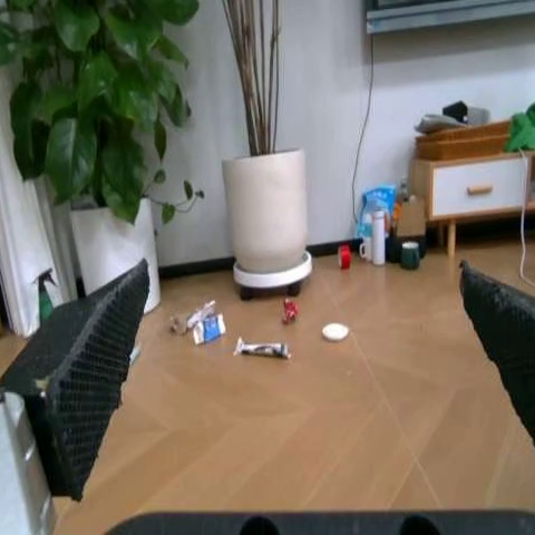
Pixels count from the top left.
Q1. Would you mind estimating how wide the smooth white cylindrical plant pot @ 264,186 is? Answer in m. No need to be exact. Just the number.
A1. 0.4

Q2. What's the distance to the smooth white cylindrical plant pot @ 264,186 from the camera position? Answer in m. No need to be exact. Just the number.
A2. 1.6

